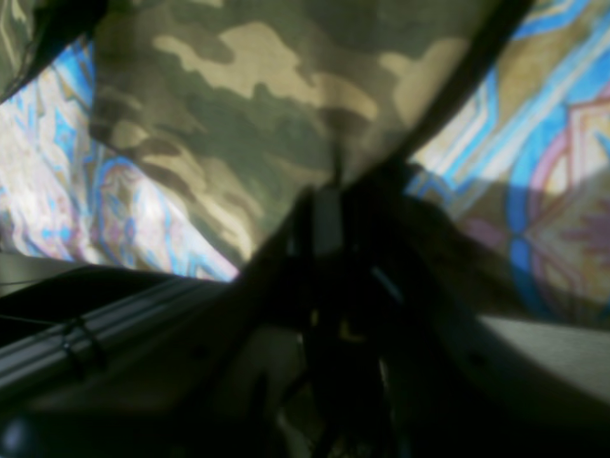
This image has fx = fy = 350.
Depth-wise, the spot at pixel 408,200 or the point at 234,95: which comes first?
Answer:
The spot at pixel 408,200
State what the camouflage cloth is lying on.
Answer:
a colourful patterned fabric
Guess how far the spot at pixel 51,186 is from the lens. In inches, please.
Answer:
11.2 inches
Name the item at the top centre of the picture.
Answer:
camouflage-patterned fabric
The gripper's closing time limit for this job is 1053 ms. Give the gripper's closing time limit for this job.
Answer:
1053 ms
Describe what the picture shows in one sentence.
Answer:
A blurry close-up shows a dark gripper in front of a green and tan camouflage cloth lying on a colourful patterned fabric.
